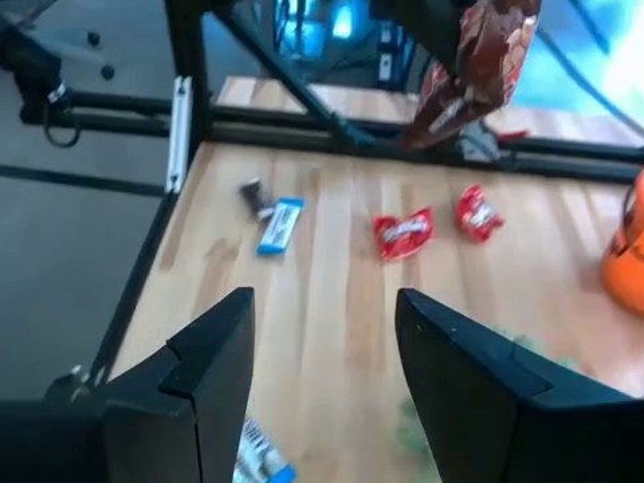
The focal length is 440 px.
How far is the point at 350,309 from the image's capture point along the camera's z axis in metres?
0.492

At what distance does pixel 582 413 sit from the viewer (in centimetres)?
5.3

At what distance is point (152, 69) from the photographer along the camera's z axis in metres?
2.221

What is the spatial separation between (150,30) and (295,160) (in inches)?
93.35

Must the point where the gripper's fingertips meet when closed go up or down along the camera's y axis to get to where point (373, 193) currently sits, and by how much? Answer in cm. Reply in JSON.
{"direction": "up", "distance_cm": 8.4}

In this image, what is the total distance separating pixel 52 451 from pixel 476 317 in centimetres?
51.3

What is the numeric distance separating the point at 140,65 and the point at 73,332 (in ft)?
5.073

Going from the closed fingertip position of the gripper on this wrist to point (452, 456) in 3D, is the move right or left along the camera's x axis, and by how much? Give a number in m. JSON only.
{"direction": "right", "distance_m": 0.020}

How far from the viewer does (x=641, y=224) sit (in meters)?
0.459

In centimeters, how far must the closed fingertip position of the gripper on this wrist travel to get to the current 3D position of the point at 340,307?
38.7

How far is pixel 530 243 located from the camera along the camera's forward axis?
58.0 cm

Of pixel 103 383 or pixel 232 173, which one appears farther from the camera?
pixel 232 173

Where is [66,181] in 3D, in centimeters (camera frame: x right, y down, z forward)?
(-103.4, -24.2, 169.5)

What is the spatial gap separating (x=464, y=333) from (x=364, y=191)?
1.772 feet

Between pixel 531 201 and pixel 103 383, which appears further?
pixel 531 201

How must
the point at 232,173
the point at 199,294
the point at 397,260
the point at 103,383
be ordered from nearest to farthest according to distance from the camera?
the point at 103,383 → the point at 199,294 → the point at 397,260 → the point at 232,173

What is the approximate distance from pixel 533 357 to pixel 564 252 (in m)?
0.571

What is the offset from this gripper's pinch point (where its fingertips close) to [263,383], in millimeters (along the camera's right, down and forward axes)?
(-62, 122, 319)

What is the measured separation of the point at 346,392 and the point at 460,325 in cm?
37.0

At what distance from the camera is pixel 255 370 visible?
436mm

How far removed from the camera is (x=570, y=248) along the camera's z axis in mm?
581

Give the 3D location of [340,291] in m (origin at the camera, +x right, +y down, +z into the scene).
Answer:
(0.020, 0.057, 0.505)

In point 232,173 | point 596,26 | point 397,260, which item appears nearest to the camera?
point 397,260

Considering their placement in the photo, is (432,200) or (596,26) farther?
(596,26)

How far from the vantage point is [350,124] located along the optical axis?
2.132ft

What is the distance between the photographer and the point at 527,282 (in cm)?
53.9

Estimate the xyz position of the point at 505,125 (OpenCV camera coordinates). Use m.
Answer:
(0.304, -0.194, 0.744)
